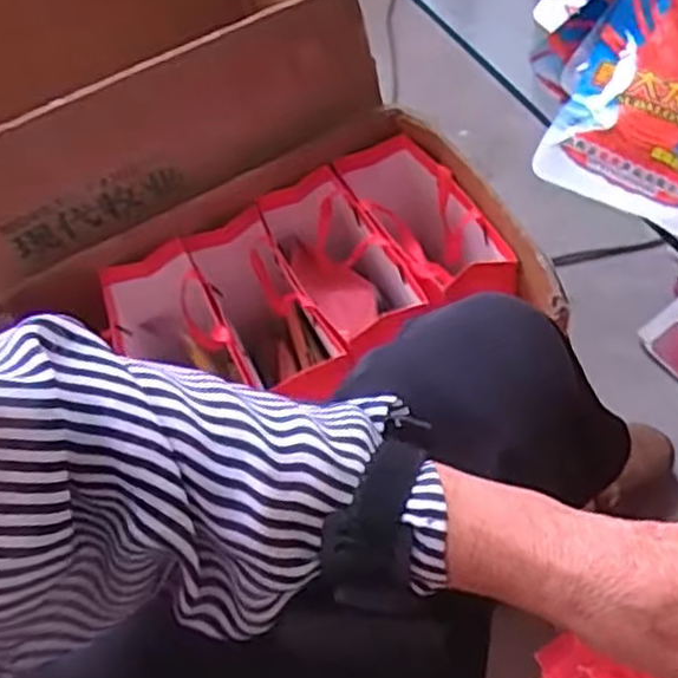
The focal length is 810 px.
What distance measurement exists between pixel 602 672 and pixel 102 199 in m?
0.593

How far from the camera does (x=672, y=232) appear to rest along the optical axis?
1.404 ft

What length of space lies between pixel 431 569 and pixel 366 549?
0.027m

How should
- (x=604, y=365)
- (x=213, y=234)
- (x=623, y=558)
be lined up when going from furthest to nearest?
(x=604, y=365), (x=213, y=234), (x=623, y=558)

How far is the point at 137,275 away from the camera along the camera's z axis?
0.822m

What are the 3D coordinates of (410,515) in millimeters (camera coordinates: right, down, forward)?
(29, 70, 326)

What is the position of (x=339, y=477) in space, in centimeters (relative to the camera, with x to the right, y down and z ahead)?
(0.1, 5.6, 33.7)

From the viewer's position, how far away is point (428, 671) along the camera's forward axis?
1.214ft

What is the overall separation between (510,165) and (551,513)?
90.6cm

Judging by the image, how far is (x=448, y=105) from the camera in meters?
1.466

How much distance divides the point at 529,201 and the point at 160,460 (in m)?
0.882

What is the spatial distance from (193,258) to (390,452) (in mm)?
520

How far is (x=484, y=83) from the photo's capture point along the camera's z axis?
55.01 inches

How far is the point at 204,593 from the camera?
1.163 feet

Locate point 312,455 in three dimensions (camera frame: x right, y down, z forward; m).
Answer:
(-0.010, 0.047, 0.340)

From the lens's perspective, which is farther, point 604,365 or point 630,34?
point 604,365

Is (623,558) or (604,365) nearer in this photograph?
(623,558)

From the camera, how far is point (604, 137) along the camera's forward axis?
0.455 m

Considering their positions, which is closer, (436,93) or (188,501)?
(188,501)

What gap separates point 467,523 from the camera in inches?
12.77

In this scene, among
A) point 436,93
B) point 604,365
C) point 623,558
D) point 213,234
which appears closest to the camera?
point 623,558

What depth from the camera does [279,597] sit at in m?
0.345

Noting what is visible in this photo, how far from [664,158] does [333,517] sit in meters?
0.277
